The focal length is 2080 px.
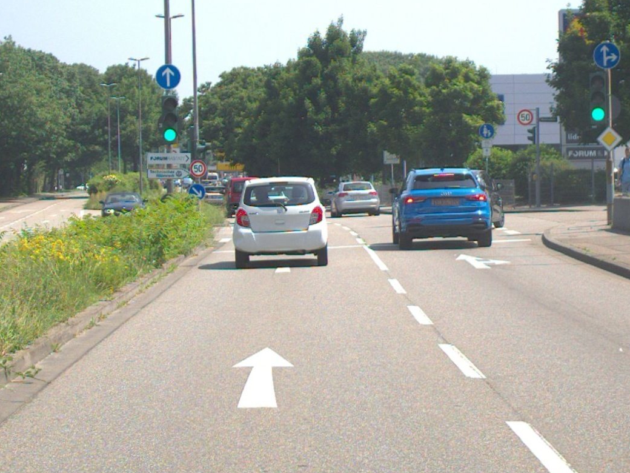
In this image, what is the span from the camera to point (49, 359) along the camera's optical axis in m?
16.9

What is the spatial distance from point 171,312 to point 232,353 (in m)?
5.38

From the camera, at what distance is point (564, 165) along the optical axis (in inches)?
3140

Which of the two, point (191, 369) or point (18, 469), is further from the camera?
point (191, 369)

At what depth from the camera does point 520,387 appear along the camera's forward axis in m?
15.0

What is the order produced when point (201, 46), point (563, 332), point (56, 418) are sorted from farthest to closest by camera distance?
point (201, 46)
point (563, 332)
point (56, 418)

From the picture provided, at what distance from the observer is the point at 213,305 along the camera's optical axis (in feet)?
81.3

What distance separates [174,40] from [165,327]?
2791 cm

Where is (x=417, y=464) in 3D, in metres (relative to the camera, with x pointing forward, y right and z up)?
(11.13, 0.55, -1.21)

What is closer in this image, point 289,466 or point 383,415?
point 289,466

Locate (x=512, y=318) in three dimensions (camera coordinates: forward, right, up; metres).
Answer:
(22.54, 2.14, -0.89)

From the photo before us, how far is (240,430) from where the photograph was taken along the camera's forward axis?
12.6 m

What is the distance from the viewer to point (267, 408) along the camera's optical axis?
45.2 ft

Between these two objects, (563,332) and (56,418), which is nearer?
(56,418)

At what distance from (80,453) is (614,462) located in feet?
9.66

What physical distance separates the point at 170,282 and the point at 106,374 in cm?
1419

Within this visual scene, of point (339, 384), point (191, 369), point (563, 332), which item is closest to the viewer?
point (339, 384)

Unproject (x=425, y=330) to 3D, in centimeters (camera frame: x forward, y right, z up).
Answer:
(2079, 111, -93)

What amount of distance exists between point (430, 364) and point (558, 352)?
1.70 meters

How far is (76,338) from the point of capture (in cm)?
1868

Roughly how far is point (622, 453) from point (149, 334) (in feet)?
31.0

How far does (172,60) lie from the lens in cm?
4860

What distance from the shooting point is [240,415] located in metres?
13.4
